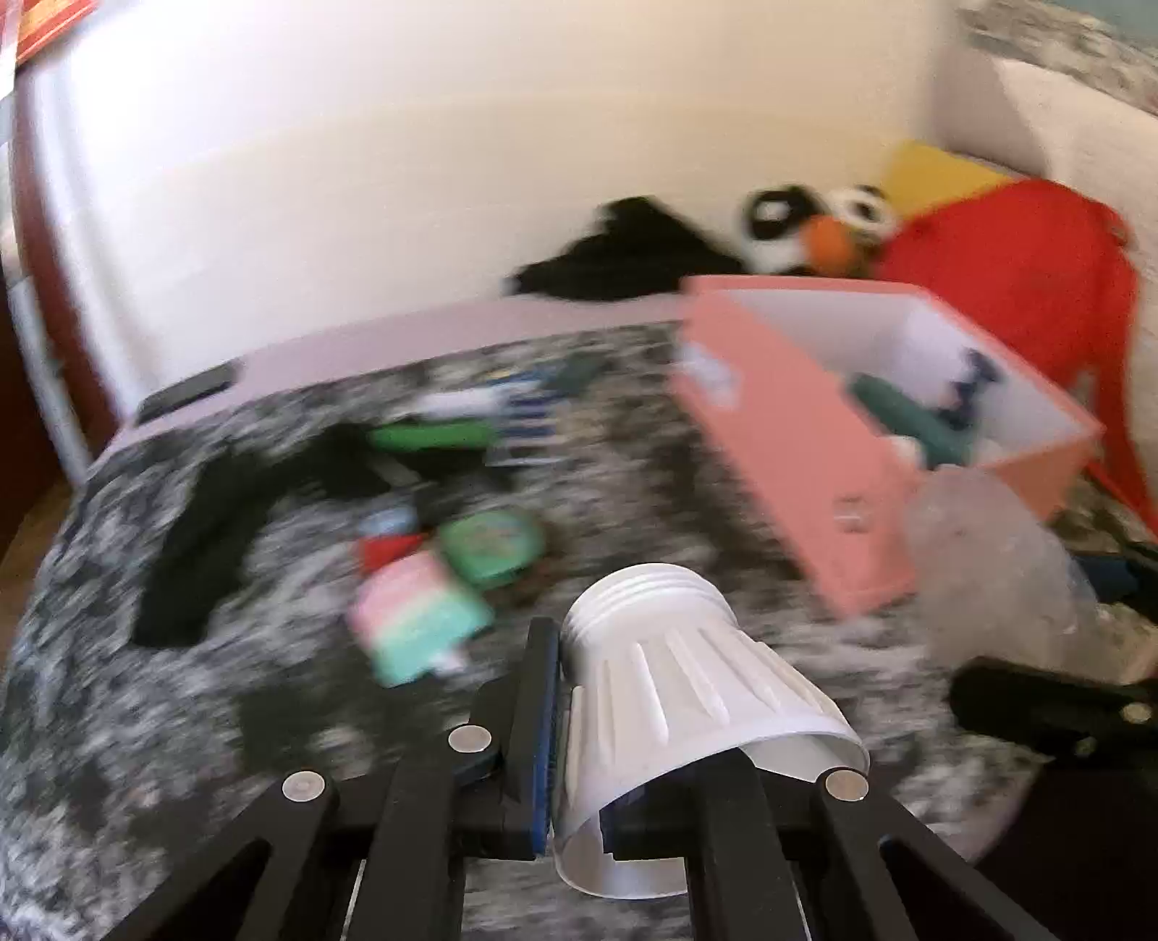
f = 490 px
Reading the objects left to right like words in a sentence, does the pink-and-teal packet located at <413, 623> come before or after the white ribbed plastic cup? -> before
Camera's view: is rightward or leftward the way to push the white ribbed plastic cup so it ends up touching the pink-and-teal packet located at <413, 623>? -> leftward
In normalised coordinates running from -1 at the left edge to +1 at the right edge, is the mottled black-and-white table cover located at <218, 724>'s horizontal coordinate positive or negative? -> negative
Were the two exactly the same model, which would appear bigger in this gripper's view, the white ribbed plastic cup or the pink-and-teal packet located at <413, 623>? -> the white ribbed plastic cup
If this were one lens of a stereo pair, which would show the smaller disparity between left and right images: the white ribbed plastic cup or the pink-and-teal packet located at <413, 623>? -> the pink-and-teal packet
